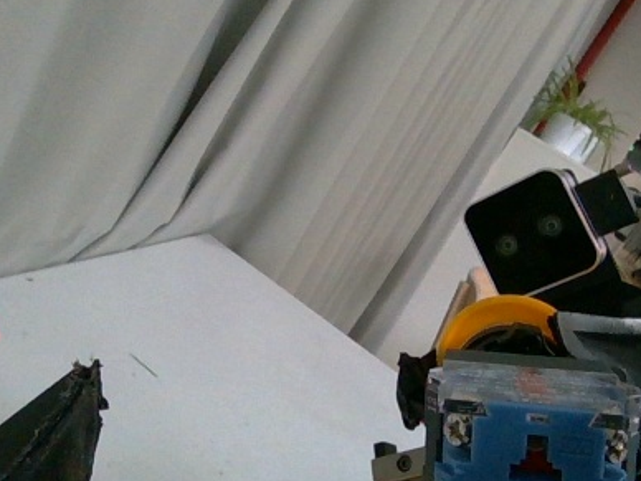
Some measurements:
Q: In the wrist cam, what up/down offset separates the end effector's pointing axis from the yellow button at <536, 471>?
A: Down: 14 mm.
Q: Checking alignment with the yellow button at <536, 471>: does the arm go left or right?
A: Right.
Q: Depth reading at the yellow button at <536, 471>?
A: 101 mm.
